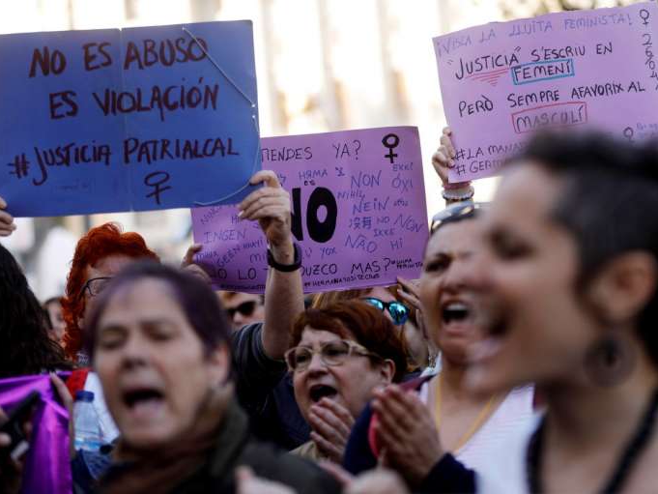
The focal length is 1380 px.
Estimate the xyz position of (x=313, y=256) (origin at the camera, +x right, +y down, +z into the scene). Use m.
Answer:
(-0.06, 0.04, 5.69)

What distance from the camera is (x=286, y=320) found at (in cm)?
494

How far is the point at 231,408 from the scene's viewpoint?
288 centimetres

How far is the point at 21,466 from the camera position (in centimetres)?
378

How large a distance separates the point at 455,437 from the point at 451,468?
16.3 inches

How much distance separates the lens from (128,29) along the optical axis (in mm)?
4996

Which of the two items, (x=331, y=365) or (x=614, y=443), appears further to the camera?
(x=331, y=365)

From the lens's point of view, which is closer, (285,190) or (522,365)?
(522,365)

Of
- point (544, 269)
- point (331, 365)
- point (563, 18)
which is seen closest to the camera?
point (544, 269)

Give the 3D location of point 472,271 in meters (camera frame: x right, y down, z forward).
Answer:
(0.26, 0.04, 2.47)

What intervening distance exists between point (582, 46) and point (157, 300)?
309 cm

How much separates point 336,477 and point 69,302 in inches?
97.3

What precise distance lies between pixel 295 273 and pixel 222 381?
78.8 inches

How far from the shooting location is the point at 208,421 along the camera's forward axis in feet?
9.29

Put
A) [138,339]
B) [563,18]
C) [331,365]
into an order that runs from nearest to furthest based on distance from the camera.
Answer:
[138,339]
[331,365]
[563,18]

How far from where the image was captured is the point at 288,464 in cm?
286

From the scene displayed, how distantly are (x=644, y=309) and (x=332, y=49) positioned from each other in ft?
114

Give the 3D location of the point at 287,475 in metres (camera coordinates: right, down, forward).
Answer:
(-0.09, 0.47, 2.83)

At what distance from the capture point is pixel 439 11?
34.6 metres

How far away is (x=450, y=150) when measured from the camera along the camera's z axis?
5.47 meters

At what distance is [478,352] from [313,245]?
3198 millimetres

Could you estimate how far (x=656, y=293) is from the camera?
7.78ft

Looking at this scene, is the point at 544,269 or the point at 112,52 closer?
the point at 544,269
